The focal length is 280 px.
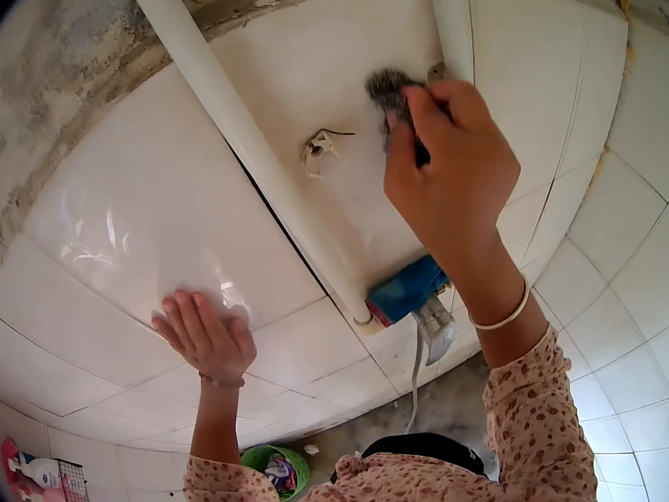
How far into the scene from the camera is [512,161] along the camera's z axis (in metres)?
0.150

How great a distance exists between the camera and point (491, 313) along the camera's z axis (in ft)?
0.668

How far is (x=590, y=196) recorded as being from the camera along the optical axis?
0.427 metres

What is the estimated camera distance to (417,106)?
0.497 feet

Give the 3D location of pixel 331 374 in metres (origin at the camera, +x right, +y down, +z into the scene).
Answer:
(-0.010, 0.276, 0.589)

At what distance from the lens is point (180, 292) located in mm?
244

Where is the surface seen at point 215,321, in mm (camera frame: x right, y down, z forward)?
(-129, 74, 276)

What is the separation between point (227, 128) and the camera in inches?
5.84

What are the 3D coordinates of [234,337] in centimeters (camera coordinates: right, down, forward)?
(-11.9, 10.1, 30.5)

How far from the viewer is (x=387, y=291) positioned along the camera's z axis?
346 mm

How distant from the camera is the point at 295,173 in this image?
201 mm

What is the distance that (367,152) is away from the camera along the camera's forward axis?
215 millimetres
